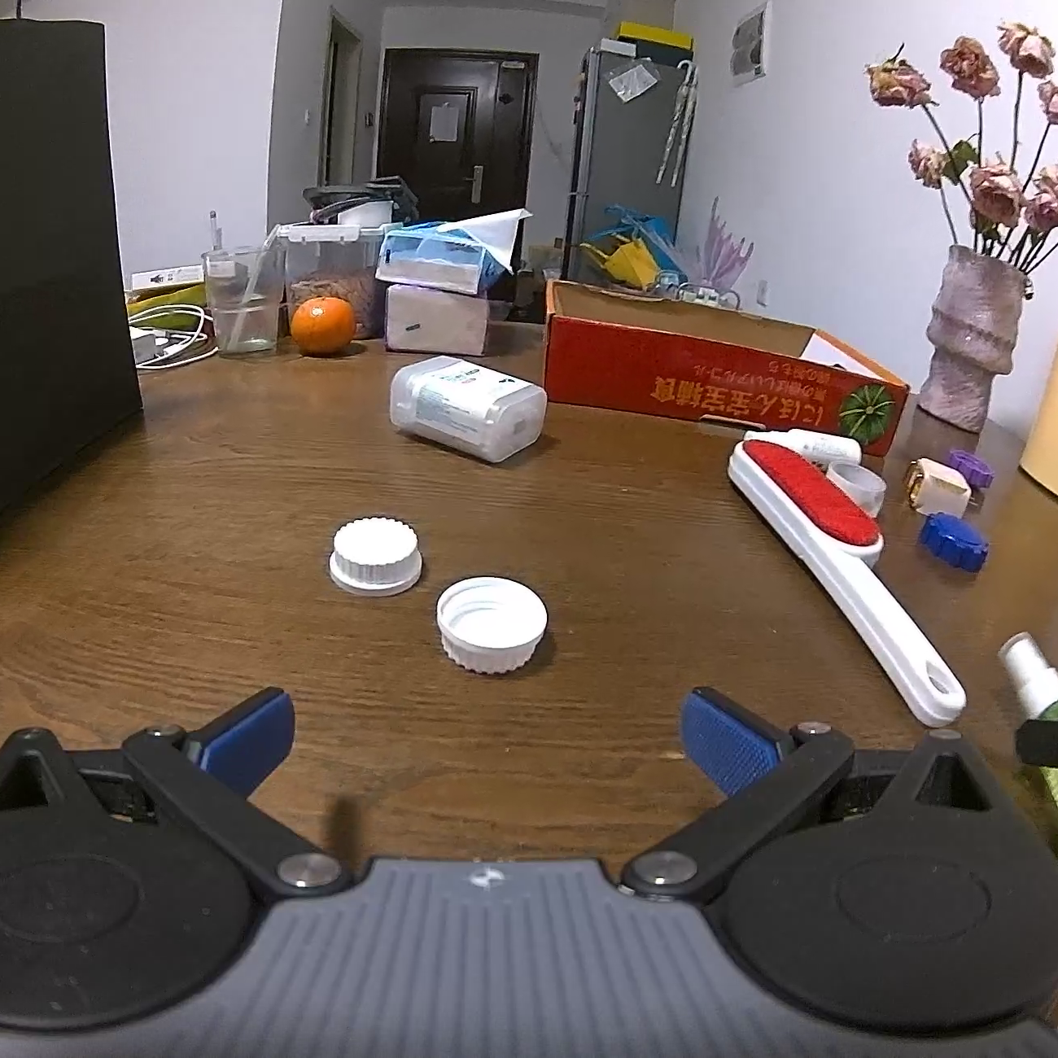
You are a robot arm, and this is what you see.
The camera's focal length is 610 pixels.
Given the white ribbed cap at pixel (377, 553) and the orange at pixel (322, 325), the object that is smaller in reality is the white ribbed cap.
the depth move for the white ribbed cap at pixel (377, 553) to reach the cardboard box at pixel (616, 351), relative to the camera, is farther
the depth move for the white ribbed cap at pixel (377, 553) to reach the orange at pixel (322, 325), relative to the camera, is farther
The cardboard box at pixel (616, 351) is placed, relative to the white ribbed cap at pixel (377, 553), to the right in this shot.
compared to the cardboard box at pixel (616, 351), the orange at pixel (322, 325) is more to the left in this shot.
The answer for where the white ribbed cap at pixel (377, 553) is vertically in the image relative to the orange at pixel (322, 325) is down.
